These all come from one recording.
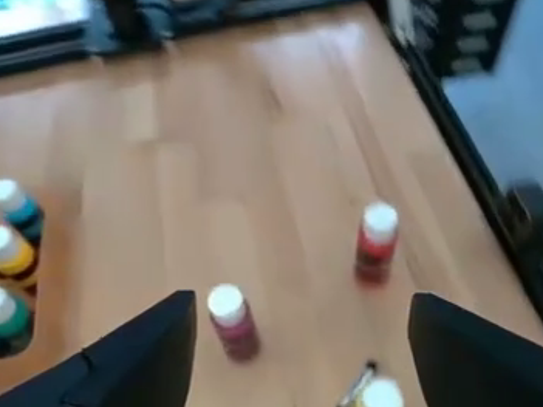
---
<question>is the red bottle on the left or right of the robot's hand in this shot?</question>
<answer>right</answer>
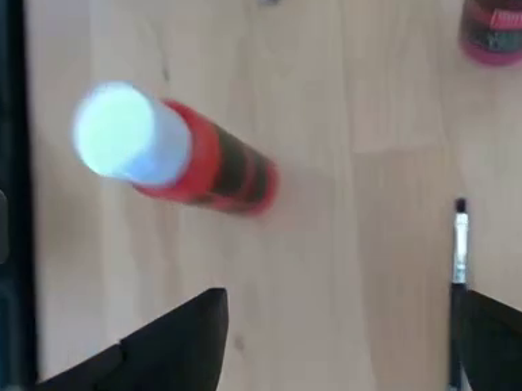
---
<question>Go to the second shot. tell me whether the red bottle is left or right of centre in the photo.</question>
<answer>left</answer>
